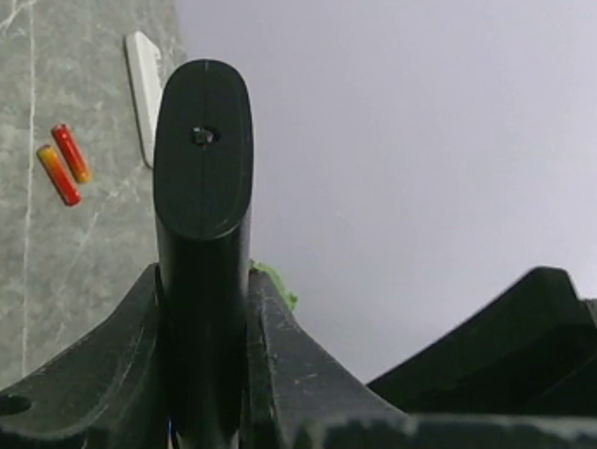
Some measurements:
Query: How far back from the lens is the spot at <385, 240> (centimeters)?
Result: 83.0 cm
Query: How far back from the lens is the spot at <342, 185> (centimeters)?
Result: 83.8 cm
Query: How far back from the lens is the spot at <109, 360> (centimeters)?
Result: 9.1 cm
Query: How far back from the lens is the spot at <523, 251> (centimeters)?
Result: 80.6 cm
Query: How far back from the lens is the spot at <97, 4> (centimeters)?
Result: 57.6 cm
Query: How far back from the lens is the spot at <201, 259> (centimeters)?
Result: 8.9 cm
